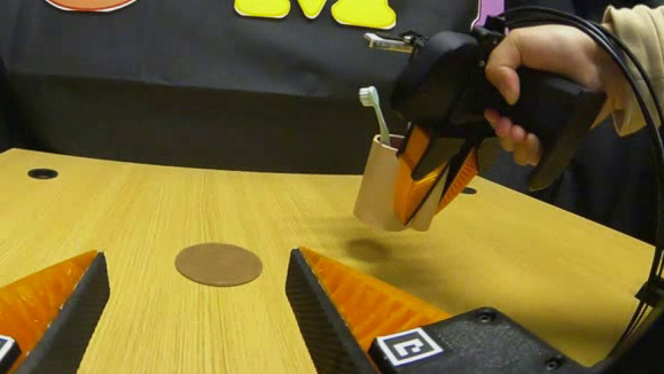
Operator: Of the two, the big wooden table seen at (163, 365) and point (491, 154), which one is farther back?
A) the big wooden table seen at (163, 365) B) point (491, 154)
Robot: B) point (491, 154)
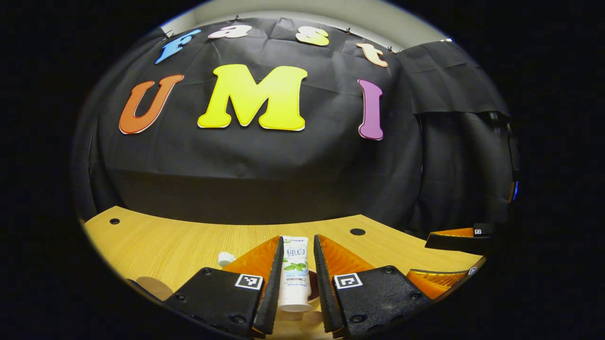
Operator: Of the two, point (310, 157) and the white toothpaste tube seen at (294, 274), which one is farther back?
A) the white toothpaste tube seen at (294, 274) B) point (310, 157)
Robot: B) point (310, 157)
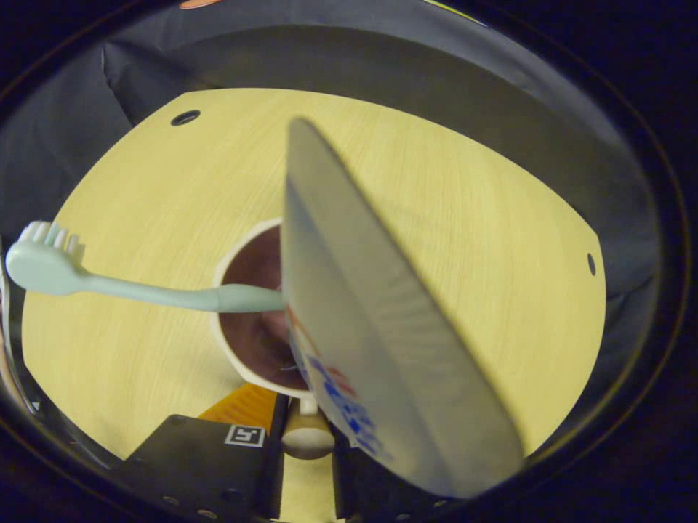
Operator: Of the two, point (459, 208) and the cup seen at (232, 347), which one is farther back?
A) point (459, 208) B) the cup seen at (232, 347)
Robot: A) point (459, 208)
